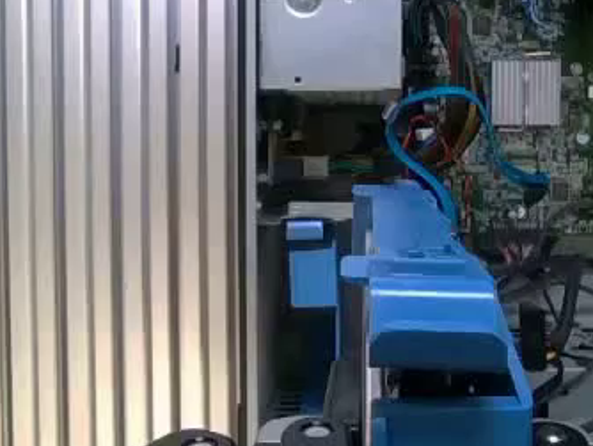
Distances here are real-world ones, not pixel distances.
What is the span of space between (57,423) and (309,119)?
271 mm

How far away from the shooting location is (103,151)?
480 millimetres

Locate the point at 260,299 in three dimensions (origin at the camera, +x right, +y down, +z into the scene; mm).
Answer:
(-16, 35, 331)

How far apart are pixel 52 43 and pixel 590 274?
392 millimetres

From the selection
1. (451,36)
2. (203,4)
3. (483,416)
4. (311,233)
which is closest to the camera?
(483,416)

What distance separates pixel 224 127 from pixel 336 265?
0.184 m

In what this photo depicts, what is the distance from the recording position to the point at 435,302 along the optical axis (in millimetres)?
100

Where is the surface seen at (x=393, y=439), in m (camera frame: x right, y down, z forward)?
(0.013, 0.029, 0.096)

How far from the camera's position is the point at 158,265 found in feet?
1.595

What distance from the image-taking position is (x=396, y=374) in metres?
0.100

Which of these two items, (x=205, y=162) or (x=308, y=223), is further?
(x=205, y=162)

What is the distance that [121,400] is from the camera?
0.498 m

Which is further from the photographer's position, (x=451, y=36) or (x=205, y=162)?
(x=205, y=162)

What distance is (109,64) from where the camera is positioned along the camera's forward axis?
0.475 m

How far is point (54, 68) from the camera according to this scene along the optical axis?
481 mm

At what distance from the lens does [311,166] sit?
369 mm

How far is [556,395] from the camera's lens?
0.378 m

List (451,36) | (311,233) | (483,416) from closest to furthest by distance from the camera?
(483,416)
(311,233)
(451,36)

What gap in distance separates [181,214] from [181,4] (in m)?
0.141

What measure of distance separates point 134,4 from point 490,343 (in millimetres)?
432

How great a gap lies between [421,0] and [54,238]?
28.8cm

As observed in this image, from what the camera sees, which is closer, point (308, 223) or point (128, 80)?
point (308, 223)

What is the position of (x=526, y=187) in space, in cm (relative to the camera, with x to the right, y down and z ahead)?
(14.5, -2.2, 43.4)
